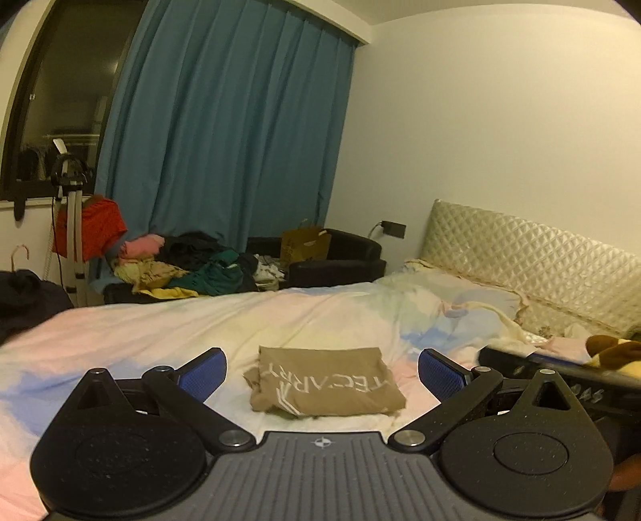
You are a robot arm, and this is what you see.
- the point at (x=404, y=51) behind the point at (x=532, y=201) (depth): 0.45m
- the point at (x=517, y=92) camera range: 1.24m
- the point at (x=186, y=247) distance from viewpoint: 1.57m
- the point at (x=432, y=235) depth from viewpoint: 1.70m
- less depth (the point at (x=517, y=89) vs the point at (x=164, y=390)): the point at (x=164, y=390)
